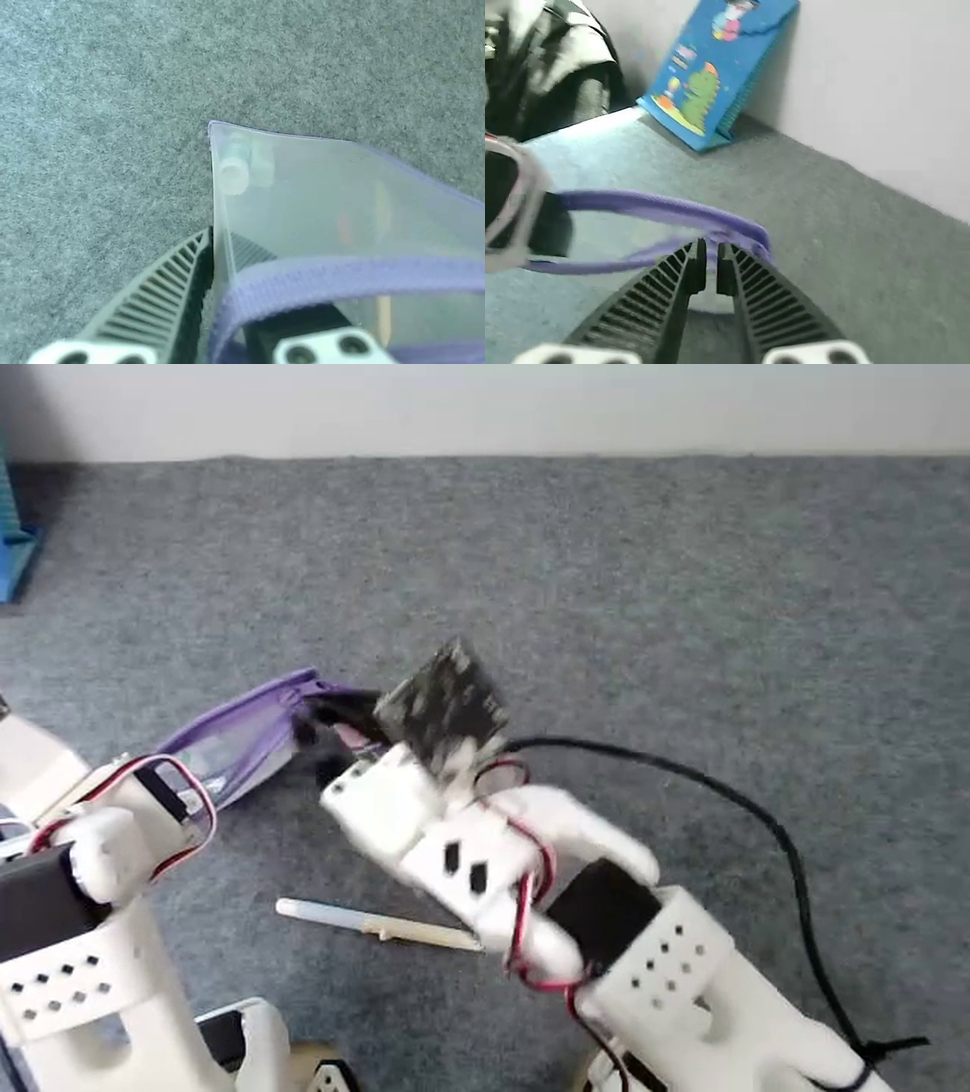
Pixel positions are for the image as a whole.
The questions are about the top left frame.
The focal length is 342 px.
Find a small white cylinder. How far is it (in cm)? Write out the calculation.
Location: (233, 171)
Edge pixels: (220, 163), (248, 164)
Span in pixels = sqrt((248 - 220)^2 + (164 - 163)^2) = 28 px
Physical span: about 2.2 cm
Distance from the camera = focal length * physical span / span in pixels = 342 * 2.2 / 28 = 26.9 cm
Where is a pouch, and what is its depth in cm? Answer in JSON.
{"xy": [318, 213], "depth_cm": 26.9}
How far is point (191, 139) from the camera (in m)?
0.272
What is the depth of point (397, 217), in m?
0.285
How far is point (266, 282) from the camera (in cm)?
8.8
